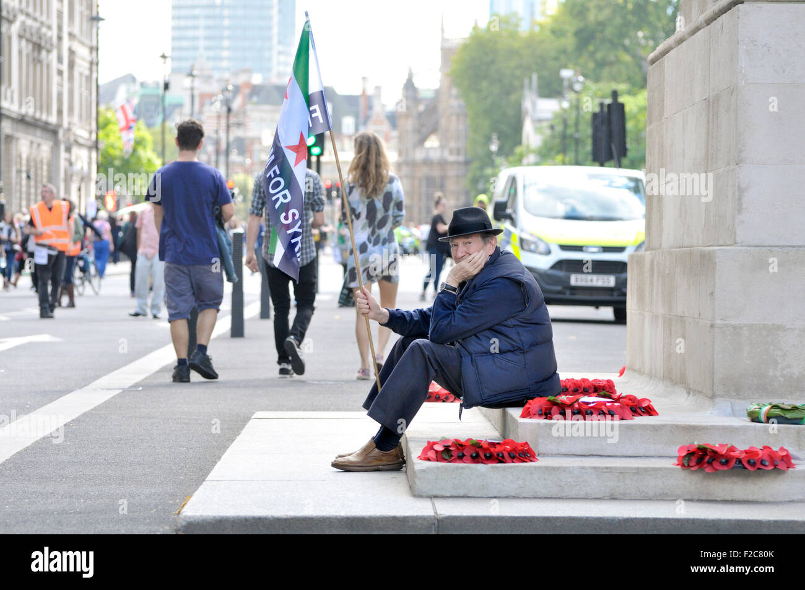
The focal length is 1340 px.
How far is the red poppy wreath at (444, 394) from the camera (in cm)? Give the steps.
Edge pixels: (425, 399), (460, 399)
Actual size ≈ 20.3 cm
Size in the image = 460 - 425 = 35 px
Depth = focal length · actual size / size in the image = 1340 · 20.3 / 35 = 777.2 cm
